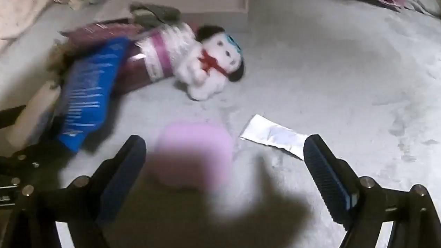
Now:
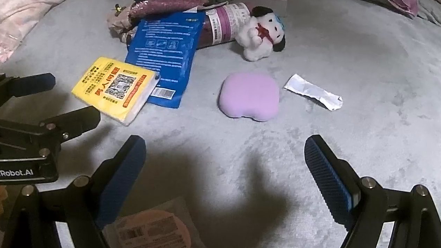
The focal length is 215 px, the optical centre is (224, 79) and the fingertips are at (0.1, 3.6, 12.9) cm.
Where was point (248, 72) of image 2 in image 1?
[192, 121]
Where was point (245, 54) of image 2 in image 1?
[189, 92]
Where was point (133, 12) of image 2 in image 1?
[64, 49]
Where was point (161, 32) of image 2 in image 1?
[90, 73]
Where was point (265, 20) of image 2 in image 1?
[212, 43]
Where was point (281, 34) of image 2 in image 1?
[238, 59]
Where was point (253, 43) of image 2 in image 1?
[196, 79]
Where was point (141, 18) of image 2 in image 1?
[74, 56]
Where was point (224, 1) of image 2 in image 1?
[162, 25]
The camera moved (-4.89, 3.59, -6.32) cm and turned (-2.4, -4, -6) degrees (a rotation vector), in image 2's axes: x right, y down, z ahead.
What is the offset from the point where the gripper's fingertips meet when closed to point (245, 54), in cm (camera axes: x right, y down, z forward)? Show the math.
In image 1: (189, 92)
Lens distortion: small
Corrected for the turn = (189, 92) rotated by (2.4, 4, 6) degrees = (204, 80)
Parallax in x = 204 - 245 = -41 px
Pixels from centre = 204 - 224 = -20 px
Depth = (focal length * move right - pixels from centre * move ahead) / parallax = (215 * (-4.89) - (-20) * (-6.32)) / (-41) = (-1051.35 - 126.4) / (-41) = -1177.75 / (-41) = 28.7 cm
Right of the camera = (x - centre x) * depth / focal length = (245 - 224) * 28.7 / 215 = 2.8 cm
Down from the camera = (y - centre y) * depth / focal length = (54 - 79) * 28.7 / 215 = -3.3 cm
From the fingertips = (right, down, depth) - fingertips = (2.8, -3.3, 28.7) - (0.1, 3.6, 12.9) = (2.7, -6.9, 15.8) cm
Between the fingers? no
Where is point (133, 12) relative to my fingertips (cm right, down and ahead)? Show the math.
In image 1: (64, 49)
Lens distortion: too large to triangulate
Estimated depth ≈ 28.8 cm
Right of the camera ≈ -13.6 cm
Down from the camera ≈ -10.1 cm
From the fingertips = (right, down, depth) - fingertips = (-13.6, -10.1, 28.8) - (0.1, 3.6, 12.9) = (-13.7, -13.7, 15.9) cm
Between the fingers? no
